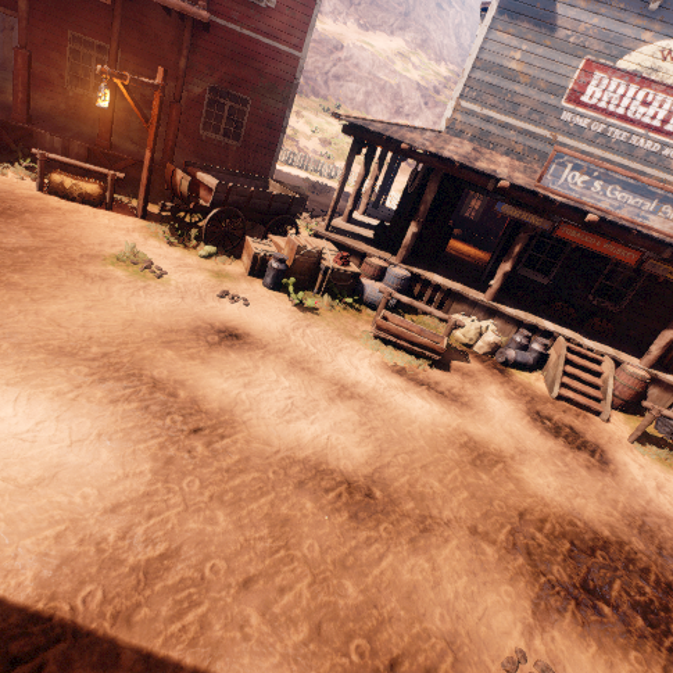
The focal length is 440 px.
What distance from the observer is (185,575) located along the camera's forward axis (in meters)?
3.69

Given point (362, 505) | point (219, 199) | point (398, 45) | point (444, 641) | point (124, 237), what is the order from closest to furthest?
1. point (444, 641)
2. point (362, 505)
3. point (124, 237)
4. point (219, 199)
5. point (398, 45)

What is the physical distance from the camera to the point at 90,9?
41.3ft

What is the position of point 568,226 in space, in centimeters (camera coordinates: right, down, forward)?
(525, -248, 1043)

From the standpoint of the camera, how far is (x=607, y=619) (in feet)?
16.3

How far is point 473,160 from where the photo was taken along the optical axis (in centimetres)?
1071

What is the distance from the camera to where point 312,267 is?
33.9 feet

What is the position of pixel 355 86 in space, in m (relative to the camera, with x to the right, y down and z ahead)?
(1.93, -26.33, 47.75)

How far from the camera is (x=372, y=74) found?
164 feet

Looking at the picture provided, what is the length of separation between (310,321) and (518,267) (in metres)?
6.90

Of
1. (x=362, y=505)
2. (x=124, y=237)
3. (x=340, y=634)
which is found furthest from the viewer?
(x=124, y=237)

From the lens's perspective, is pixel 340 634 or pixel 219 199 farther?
pixel 219 199

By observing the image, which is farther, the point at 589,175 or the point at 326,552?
the point at 589,175

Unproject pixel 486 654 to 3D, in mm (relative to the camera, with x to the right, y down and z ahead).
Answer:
(1370, 2929, 4084)

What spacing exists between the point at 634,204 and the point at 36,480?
1172cm

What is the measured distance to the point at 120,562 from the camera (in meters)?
3.58

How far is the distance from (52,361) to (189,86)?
1199 centimetres

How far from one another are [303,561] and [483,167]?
9.40 m

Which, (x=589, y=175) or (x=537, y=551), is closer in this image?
(x=537, y=551)

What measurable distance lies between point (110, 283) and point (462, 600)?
708cm

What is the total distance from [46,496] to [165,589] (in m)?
1.40

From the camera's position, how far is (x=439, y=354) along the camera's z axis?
30.0 feet

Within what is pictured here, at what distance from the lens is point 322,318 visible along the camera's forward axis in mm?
9492
